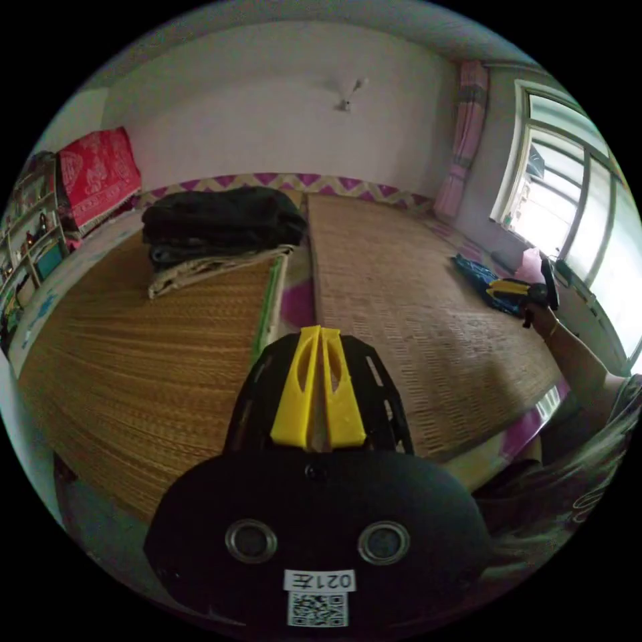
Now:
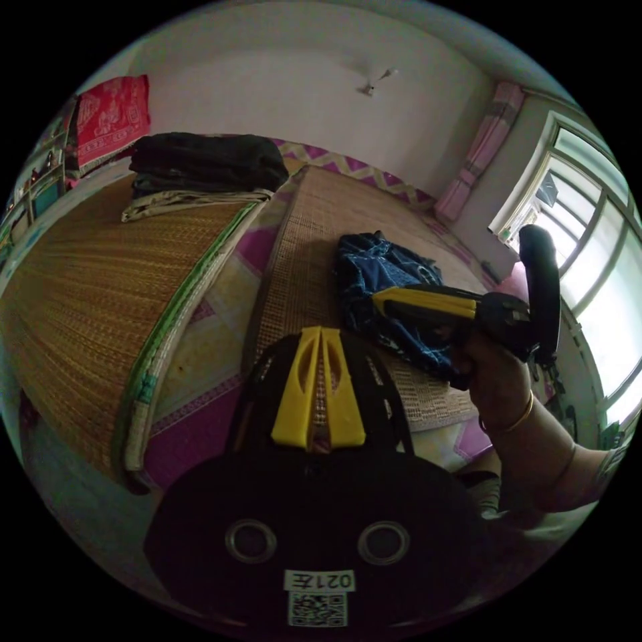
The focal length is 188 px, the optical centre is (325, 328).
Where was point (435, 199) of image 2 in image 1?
[432, 200]
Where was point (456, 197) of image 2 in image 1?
[452, 193]
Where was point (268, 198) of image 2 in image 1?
[291, 250]
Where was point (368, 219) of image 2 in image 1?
[382, 245]
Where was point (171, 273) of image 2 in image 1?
[232, 357]
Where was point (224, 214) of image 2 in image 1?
[256, 278]
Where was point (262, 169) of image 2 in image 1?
[282, 225]
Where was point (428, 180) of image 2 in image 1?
[421, 182]
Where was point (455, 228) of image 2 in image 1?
[457, 224]
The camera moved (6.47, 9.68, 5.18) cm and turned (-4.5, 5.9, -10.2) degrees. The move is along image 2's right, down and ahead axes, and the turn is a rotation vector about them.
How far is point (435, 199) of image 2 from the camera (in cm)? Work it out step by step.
Same point in image 1: (432, 200)
Lens distortion: too large to triangulate
Depth ≈ 185.4 cm
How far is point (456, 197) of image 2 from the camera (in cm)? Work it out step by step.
Same point in image 1: (452, 193)
Lens distortion: too large to triangulate
Depth ≈ 153.1 cm
